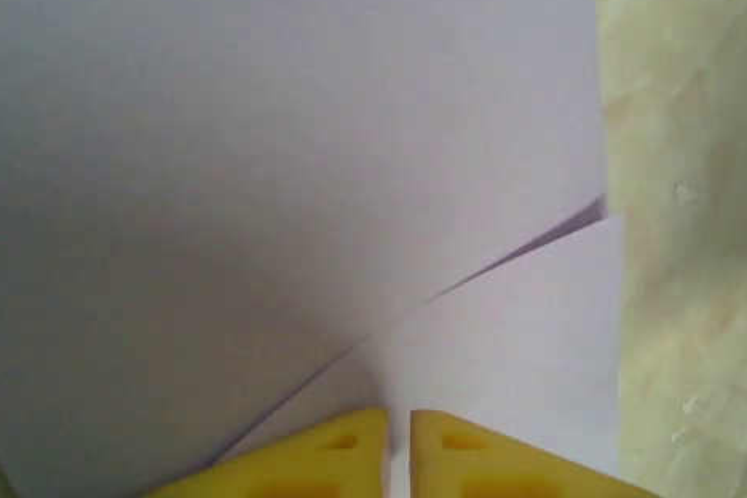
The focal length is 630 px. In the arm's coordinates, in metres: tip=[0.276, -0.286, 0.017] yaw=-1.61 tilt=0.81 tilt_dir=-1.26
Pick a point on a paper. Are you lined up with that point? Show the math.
Paper: pixel (246, 85)
Spot straight below the gripper: (380, 430)
Offset right in the picture ≈ -0.021 m
Offset up in the picture ≈ 0.052 m
Picture right, in the arm's axes = (cos(yaw), sin(yaw)) = (cos(-1.61), sin(-1.61)) = (-0.039, -0.999)
Picture up, in the arm's axes = (-sin(yaw), cos(yaw)) = (0.999, -0.039)
Move = offset right × picture right + offset up × picture up = -0.021 × (-0.039, -0.999) + 0.052 × (0.999, -0.039) = (0.053, 0.019) m
New position = tip + move = (0.276, -0.286) + (0.053, 0.019) = (0.329, -0.267) m
Length of the move = √(0.053² + 0.019²) = 0.056 m
Lined up (within 0.02 m)? 0.056 ≥ 0.02, so no
